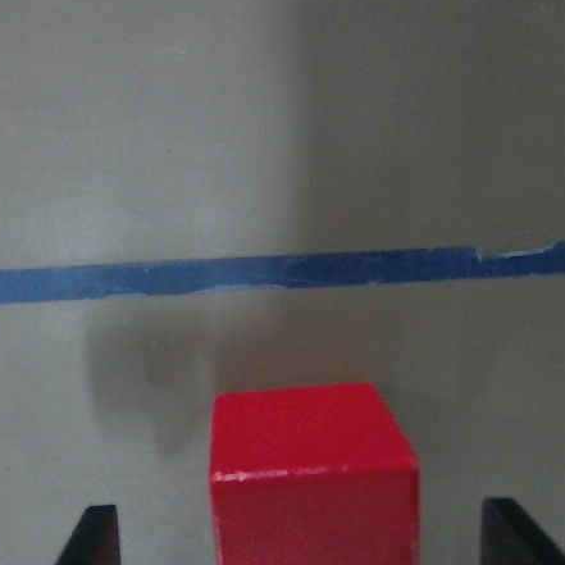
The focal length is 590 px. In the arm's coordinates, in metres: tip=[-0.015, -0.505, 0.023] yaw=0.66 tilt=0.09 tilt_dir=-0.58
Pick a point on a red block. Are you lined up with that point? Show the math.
Red block: pixel (315, 479)
Where the gripper would land: (295, 515)
Error right in the picture ≈ 0.003 m
Error up in the picture ≈ 0.022 m
Picture right, in the arm's axes = (cos(yaw), sin(yaw)) = (cos(0.66), sin(0.66)) = (0.790, 0.613)
Picture up, in the arm's axes = (-sin(yaw), cos(yaw)) = (-0.613, 0.790)
Move = error right × picture right + error up × picture up = 0.003 × (0.790, 0.613) + 0.022 × (-0.613, 0.790) = (-0.011, 0.019) m
Target = tip + move = (-0.015, -0.505) + (-0.011, 0.019) = (-0.026, -0.486) m
Distance to move = √((-0.011)² + 0.019²) = 0.022 m
Lined up (within 0.02 m)? 0.022 ≥ 0.02, so no
